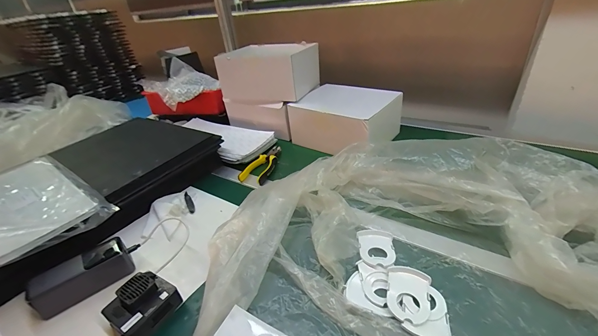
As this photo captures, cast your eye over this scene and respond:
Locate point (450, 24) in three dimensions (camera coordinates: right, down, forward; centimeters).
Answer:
(74.8, -70.8, 138.7)

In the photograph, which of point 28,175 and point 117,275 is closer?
point 117,275

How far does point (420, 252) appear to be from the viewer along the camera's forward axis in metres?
0.446

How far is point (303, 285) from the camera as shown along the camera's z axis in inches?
16.21

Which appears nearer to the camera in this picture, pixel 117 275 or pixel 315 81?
pixel 117 275

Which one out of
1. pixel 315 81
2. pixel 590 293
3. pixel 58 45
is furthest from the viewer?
pixel 58 45

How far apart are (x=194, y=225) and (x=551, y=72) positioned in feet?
3.649

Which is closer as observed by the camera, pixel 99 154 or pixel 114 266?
pixel 114 266

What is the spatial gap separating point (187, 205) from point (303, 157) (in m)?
0.333

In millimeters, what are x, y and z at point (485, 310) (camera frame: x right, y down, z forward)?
(241, 185, 363)

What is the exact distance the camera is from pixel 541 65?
0.869 meters

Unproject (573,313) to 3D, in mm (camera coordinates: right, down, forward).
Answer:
(338, 179, 345)

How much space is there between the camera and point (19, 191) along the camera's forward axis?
0.554 m

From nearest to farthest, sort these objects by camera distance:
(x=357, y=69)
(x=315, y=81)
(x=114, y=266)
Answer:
(x=114, y=266)
(x=315, y=81)
(x=357, y=69)

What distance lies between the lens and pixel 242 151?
0.719 metres

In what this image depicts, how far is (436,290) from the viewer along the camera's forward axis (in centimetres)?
38.8

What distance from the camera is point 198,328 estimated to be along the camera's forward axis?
354mm

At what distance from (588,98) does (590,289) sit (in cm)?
82.9

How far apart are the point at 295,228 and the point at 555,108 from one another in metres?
0.965

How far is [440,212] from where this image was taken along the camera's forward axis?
496mm

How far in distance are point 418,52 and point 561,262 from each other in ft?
4.874

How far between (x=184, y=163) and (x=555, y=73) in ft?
3.647

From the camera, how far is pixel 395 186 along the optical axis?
51.8cm
